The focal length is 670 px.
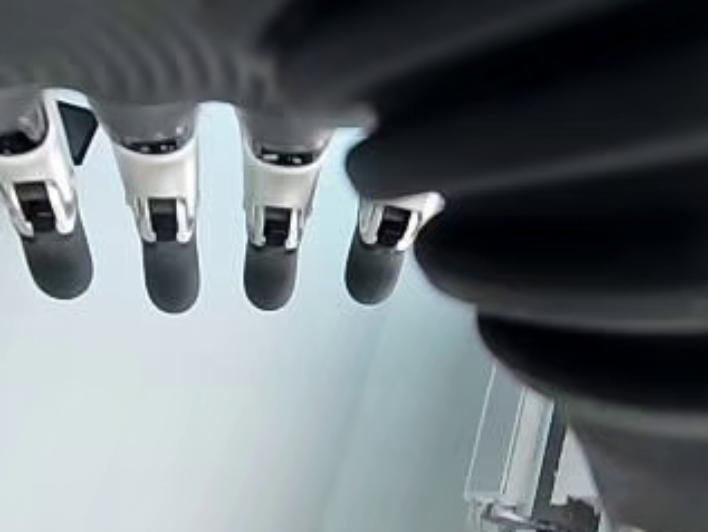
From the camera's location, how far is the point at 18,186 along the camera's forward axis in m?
0.12

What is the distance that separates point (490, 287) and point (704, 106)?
0.101 ft

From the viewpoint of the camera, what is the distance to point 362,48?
2.88 inches

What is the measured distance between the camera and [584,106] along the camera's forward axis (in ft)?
0.22

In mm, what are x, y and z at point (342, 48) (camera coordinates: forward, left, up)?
(74, 1, 22)

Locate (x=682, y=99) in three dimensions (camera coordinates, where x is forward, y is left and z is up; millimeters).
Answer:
(64, -29, 14)

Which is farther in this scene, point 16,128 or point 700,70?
point 16,128

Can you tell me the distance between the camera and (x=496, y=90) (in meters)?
0.07

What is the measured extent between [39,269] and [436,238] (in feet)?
0.31

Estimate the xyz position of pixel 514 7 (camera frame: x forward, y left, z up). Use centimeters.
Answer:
(6.5, -1.4, 2.2)

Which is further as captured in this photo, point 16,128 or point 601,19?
point 16,128

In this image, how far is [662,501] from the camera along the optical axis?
10.3 centimetres

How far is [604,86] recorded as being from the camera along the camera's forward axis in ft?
0.22

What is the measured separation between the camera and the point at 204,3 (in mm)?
77

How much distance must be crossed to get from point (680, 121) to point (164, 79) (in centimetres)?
5.9

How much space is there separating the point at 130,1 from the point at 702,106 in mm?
59

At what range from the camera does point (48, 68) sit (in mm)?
90

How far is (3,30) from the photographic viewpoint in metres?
0.09
